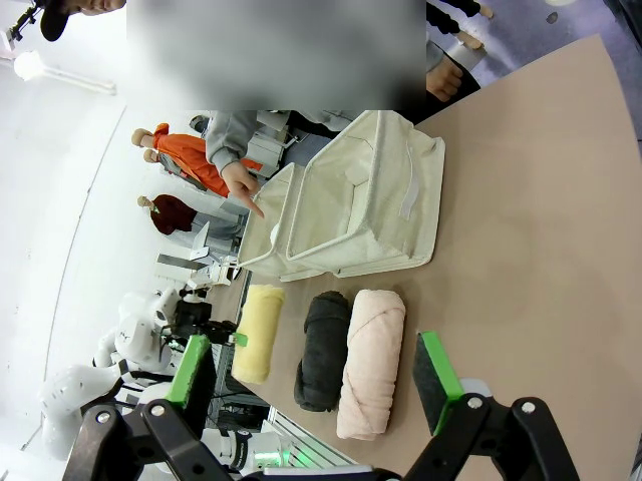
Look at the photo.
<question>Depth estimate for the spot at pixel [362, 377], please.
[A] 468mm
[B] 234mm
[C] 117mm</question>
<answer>A</answer>
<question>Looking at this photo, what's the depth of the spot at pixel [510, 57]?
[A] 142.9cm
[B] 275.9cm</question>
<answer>A</answer>
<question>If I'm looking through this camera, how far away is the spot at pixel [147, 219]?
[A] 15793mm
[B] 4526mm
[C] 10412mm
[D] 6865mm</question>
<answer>B</answer>
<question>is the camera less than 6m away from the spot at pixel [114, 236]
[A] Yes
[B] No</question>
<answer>A</answer>
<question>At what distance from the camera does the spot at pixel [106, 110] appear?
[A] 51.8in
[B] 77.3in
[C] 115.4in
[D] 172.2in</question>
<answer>D</answer>
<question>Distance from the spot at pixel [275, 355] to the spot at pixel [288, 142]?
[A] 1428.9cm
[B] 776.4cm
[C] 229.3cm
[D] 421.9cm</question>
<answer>D</answer>
